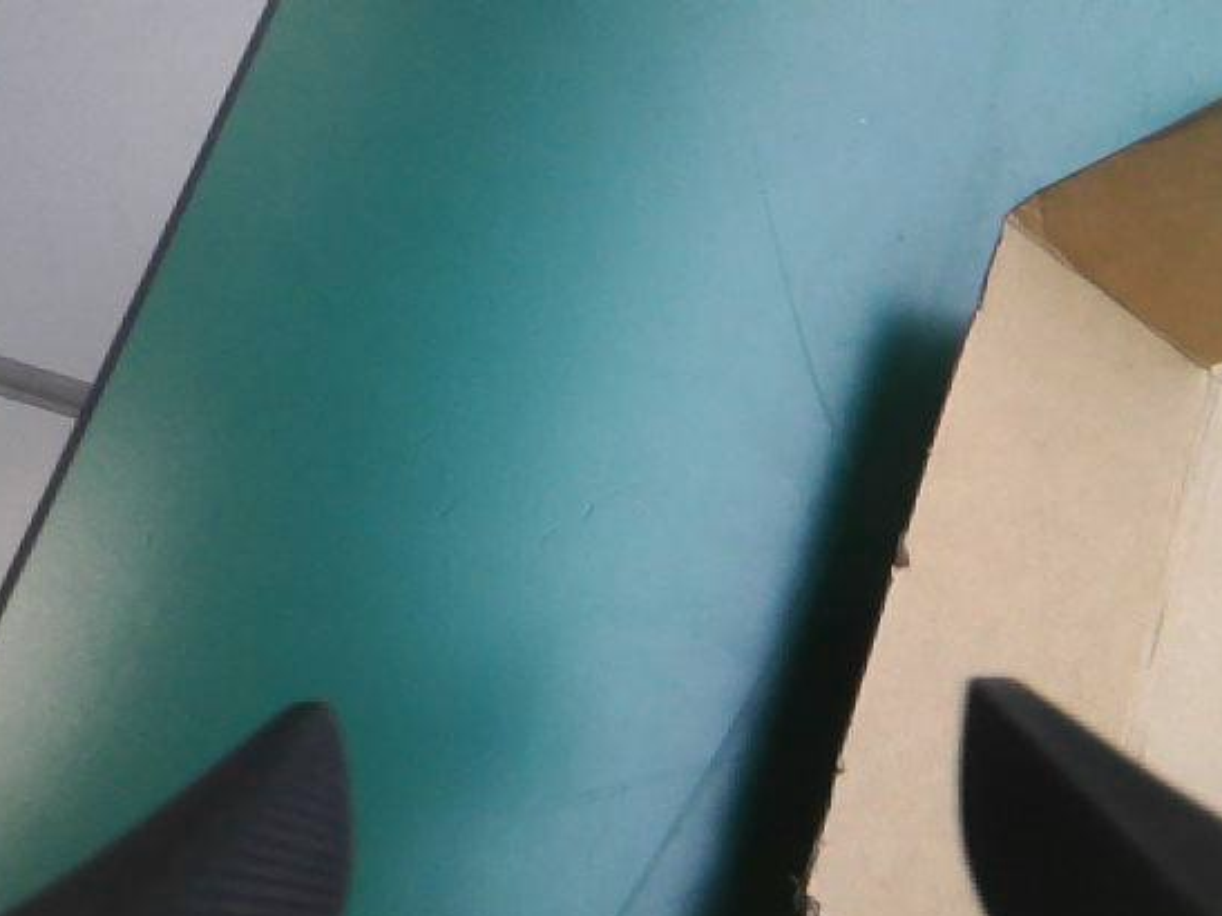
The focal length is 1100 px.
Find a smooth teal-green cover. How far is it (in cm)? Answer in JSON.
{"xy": [532, 291], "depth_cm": 28.5}
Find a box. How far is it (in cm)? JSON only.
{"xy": [1138, 526], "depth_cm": 31.5}
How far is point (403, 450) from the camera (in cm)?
27.2
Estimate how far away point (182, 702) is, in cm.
25.4
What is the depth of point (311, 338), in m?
0.270
